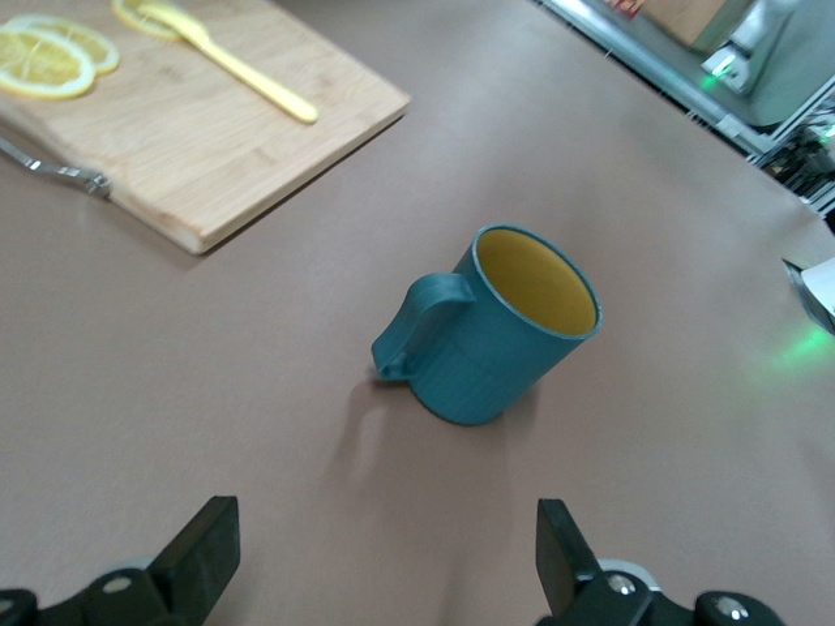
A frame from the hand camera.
Query: Vertically, in the tool's frame, how far is it from the tool tip's line to the cup seen at (502, 327)?
Result: Up by 2.0 inches.
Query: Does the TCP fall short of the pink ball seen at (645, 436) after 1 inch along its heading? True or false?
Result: I'd need a view that shows the pink ball, and this one doesn't.
